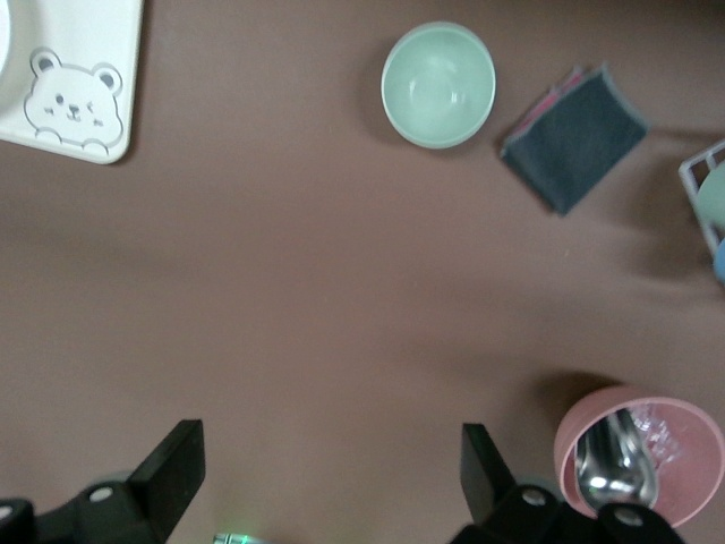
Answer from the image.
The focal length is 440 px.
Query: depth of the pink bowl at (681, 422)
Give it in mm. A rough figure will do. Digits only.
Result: 544
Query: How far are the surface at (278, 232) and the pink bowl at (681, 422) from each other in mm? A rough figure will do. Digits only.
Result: 558
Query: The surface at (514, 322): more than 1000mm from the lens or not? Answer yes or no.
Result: No.
